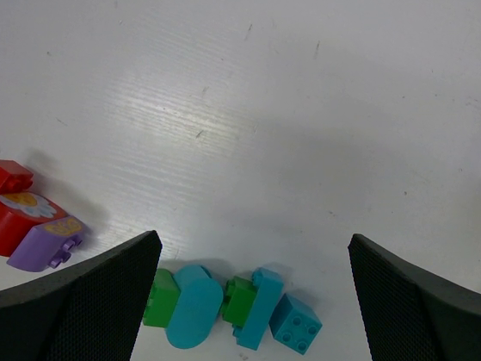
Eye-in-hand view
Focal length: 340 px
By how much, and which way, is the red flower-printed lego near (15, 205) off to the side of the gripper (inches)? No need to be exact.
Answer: 7 inches to the left
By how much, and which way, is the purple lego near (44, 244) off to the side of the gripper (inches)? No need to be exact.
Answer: 6 inches to the left
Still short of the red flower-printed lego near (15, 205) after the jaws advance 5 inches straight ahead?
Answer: no
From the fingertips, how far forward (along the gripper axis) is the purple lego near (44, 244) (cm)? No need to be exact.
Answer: approx. 4 centimeters
